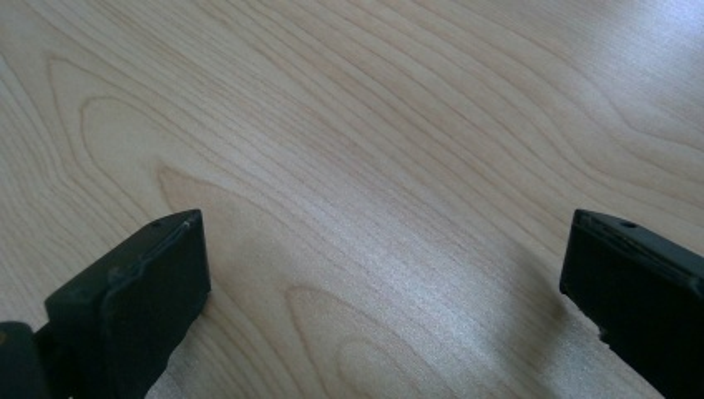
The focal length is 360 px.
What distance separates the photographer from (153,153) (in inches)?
4.63

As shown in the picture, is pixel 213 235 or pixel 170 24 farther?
pixel 170 24

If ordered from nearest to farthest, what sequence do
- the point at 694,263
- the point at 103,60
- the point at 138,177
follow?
1. the point at 694,263
2. the point at 138,177
3. the point at 103,60

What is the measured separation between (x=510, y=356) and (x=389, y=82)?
9.7 centimetres

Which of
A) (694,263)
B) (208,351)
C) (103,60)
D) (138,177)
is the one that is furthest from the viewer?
(103,60)

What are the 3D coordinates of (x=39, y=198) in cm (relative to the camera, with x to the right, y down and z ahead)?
(-9.6, 0.0, 11.0)

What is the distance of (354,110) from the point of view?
12.7 centimetres

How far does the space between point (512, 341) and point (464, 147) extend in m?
0.061

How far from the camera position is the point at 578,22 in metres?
0.149

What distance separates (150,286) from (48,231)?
0.226 feet

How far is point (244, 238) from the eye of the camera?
0.106m

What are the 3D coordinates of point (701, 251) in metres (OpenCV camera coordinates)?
(0.104, 0.016, 0.107)

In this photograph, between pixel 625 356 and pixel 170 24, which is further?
pixel 170 24

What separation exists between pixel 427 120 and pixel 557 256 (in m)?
0.059

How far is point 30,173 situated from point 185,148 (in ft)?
0.157

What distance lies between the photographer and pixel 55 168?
115 mm

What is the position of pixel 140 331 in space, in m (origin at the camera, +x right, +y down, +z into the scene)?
(-0.036, 0.022, 0.061)

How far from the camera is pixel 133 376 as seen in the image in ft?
0.195

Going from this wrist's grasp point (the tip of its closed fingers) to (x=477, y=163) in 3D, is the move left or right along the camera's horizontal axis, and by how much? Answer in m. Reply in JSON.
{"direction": "right", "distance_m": 0.033}

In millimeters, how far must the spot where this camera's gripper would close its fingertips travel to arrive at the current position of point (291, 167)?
33

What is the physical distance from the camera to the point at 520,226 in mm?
109

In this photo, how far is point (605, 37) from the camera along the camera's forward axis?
14.6 centimetres

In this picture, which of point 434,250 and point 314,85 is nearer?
point 434,250

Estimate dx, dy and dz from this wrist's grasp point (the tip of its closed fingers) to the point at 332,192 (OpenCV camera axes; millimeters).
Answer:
(-15, -9, 1)

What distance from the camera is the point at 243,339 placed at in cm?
9.4

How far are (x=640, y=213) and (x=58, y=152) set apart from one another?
0.615 ft

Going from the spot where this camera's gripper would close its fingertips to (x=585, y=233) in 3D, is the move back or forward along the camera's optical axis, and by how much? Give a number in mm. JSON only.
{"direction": "back", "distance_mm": 36}
